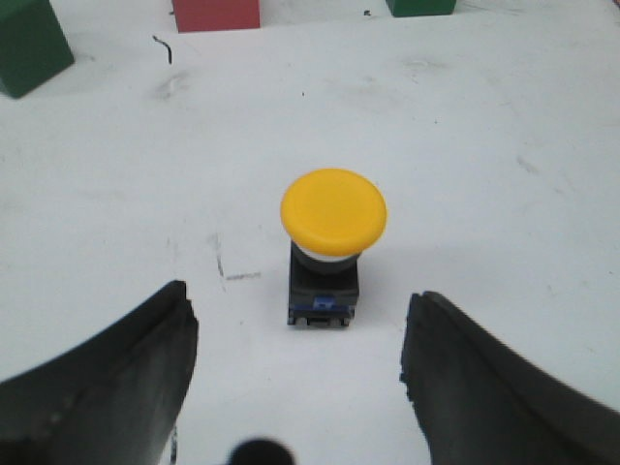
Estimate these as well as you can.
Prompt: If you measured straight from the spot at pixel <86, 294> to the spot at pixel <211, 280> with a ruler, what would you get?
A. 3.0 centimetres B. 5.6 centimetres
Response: B.

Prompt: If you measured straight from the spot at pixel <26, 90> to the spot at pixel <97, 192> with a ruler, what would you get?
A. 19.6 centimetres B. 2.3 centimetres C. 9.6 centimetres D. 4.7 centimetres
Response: C.

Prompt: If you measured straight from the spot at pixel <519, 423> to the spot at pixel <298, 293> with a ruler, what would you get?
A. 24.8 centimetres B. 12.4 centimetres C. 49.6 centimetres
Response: B.

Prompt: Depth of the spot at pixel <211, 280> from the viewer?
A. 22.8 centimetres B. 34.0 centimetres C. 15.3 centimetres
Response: A.

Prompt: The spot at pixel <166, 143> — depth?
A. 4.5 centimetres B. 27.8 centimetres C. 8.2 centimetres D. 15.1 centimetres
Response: B.

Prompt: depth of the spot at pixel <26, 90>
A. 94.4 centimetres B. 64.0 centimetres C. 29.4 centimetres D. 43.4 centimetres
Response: C.

